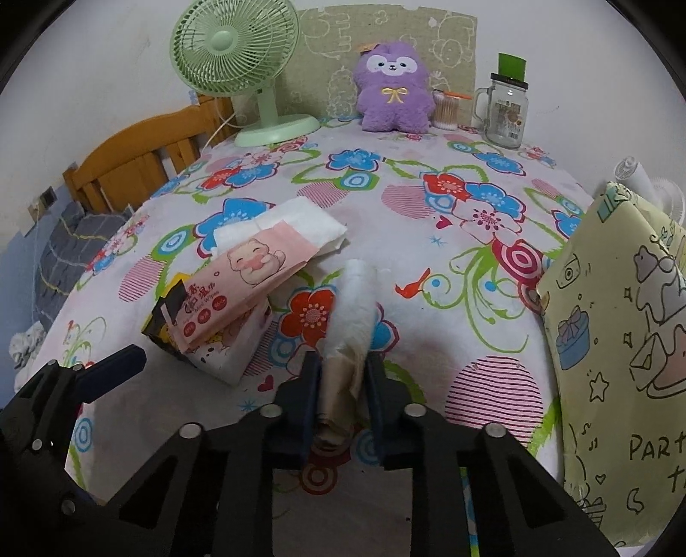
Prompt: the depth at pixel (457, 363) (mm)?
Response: roughly 126 millimeters

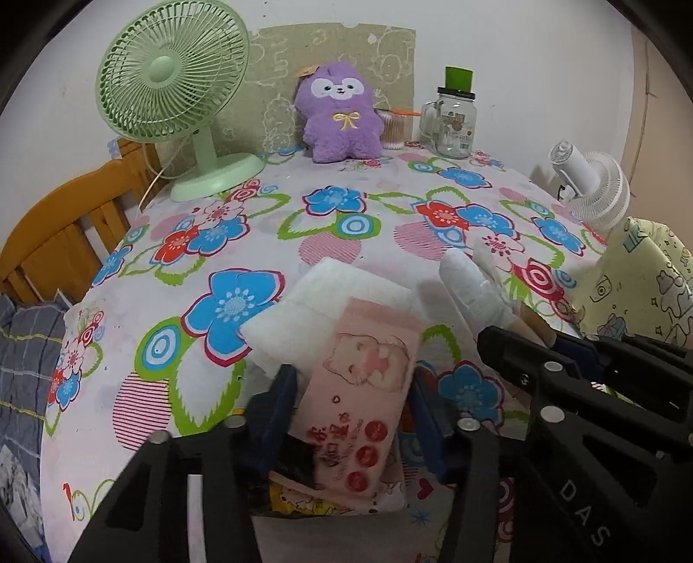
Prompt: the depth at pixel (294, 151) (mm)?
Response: roughly 453 millimeters

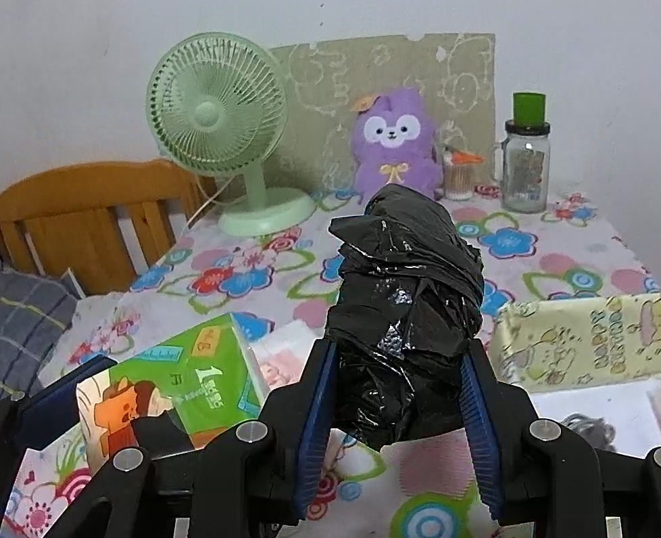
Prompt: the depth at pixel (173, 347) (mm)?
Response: roughly 142 millimeters

